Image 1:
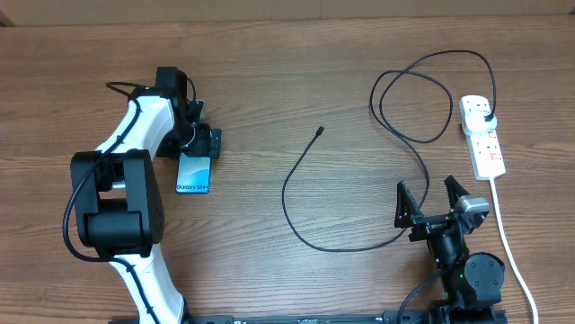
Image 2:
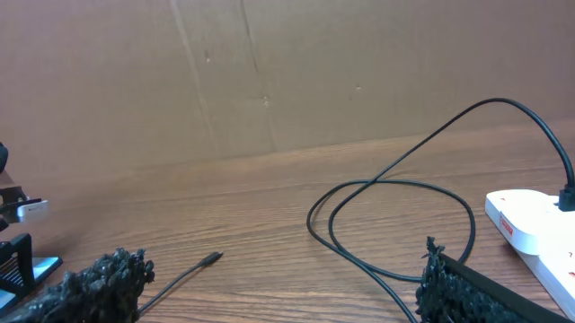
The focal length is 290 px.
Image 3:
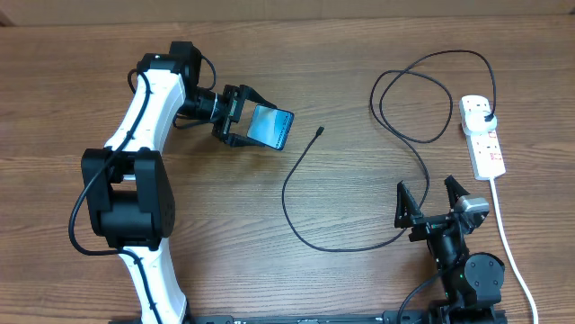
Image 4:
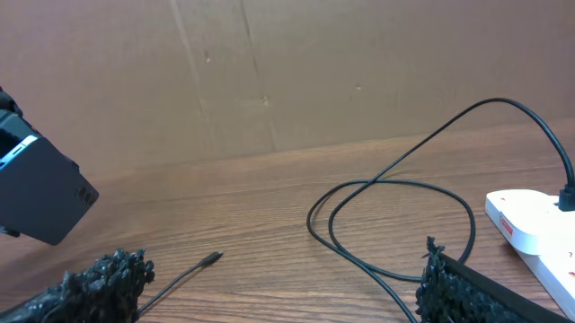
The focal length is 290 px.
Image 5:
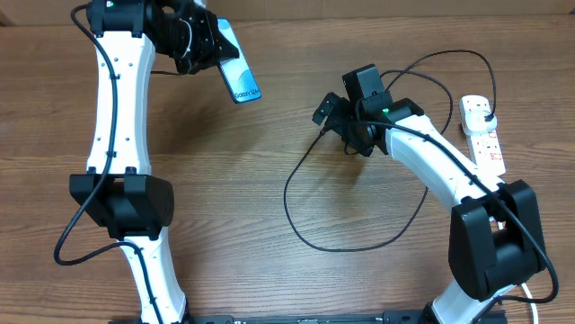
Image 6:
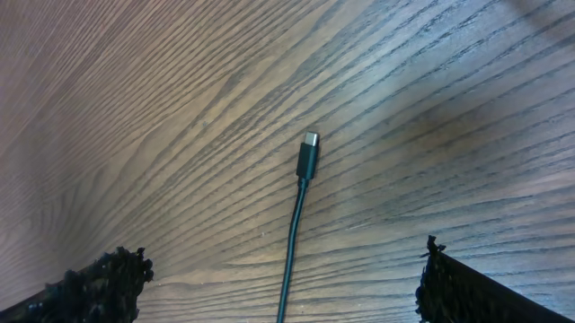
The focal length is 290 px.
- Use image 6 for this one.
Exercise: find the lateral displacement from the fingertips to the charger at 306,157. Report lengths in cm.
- Right: 1.2 centimetres.
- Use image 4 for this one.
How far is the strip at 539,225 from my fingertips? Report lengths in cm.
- Roughly 28.3 centimetres.
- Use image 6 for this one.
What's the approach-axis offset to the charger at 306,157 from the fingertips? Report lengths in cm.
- Roughly 8.6 centimetres.
